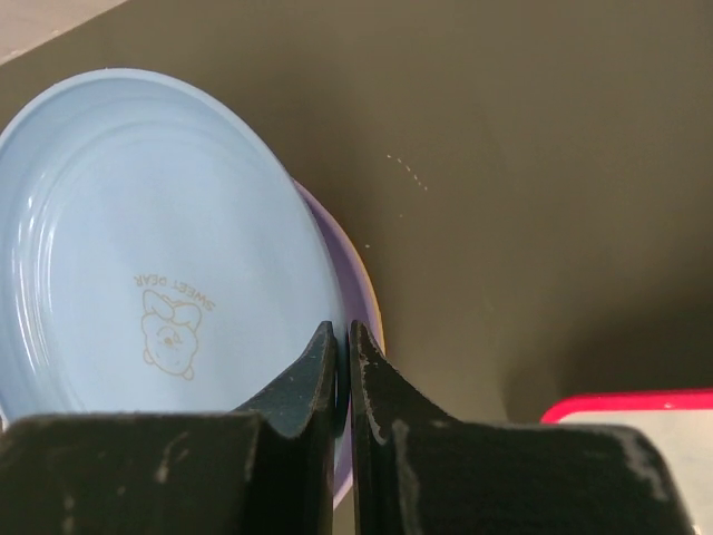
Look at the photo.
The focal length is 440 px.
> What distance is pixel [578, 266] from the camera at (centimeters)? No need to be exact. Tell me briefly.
Pixel [578, 266] lies at roughly 21 cm from the camera.
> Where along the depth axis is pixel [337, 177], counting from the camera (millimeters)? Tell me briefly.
Pixel [337, 177] sits 230 mm from the camera.
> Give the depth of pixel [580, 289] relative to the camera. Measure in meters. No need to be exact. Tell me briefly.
Pixel [580, 289] sits 0.21 m from the camera.
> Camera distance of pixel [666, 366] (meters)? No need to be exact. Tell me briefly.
Along the camera's viewing axis, pixel [666, 366] is 0.20 m out.
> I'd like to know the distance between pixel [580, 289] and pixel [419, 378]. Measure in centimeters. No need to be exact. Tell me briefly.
distance from pixel [580, 289] to pixel [419, 378] is roughly 9 cm
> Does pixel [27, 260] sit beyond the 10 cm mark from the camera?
yes
